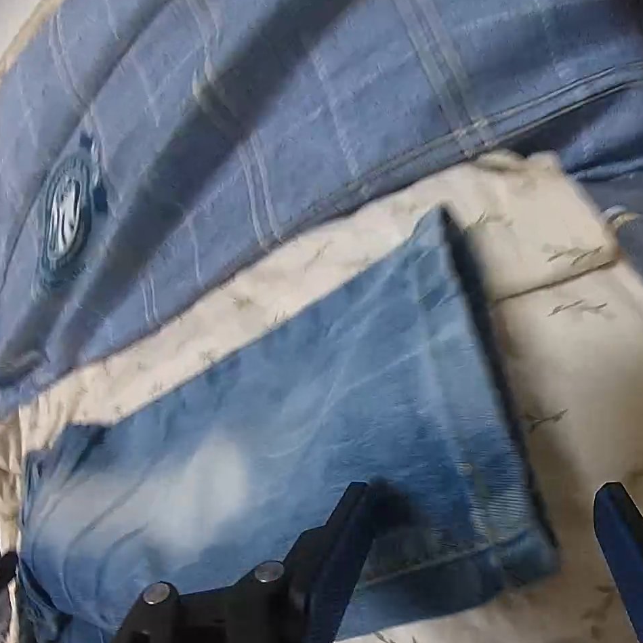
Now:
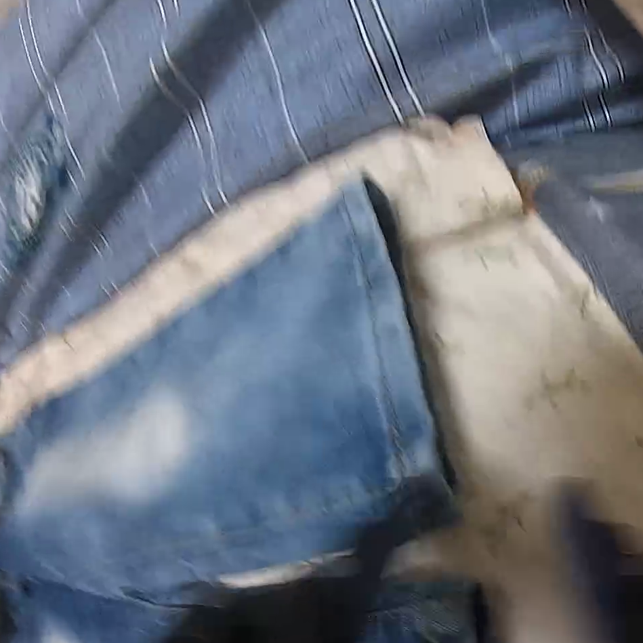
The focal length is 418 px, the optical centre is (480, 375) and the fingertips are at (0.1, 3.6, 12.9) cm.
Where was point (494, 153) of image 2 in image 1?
[576, 195]
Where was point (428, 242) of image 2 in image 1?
[511, 292]
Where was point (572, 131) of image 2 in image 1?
[642, 167]
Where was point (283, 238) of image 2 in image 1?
[348, 280]
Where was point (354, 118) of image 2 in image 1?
[417, 151]
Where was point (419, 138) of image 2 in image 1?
[492, 177]
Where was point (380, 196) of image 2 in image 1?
[456, 239]
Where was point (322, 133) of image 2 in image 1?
[382, 167]
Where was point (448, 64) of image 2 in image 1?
[514, 93]
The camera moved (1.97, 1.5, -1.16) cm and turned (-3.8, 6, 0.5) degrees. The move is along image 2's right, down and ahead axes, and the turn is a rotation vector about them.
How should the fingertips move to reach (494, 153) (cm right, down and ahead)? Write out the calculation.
In image 1: (576, 195)
Lens distortion: too large to triangulate
Depth by eye ~ 19.2 cm
Right of the camera ~ 0.7 cm
Down from the camera ~ -11.4 cm
Offset = (right, down, depth) - fingertips = (0.7, -11.4, 19.2) - (0.1, 3.6, 12.9) = (0.6, -15.0, 6.3) cm
If I closed now, would that point be between the fingertips? no
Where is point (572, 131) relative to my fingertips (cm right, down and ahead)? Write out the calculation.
In image 1: (642, 167)
Lens distortion: too large to triangulate
Depth by eye ~ 26.8 cm
Right of the camera ~ 6.9 cm
Down from the camera ~ -18.3 cm
Offset = (right, down, depth) - fingertips = (6.9, -18.3, 26.8) - (0.1, 3.6, 12.9) = (6.8, -21.9, 13.9) cm
If I closed now, would that point be between the fingertips? no
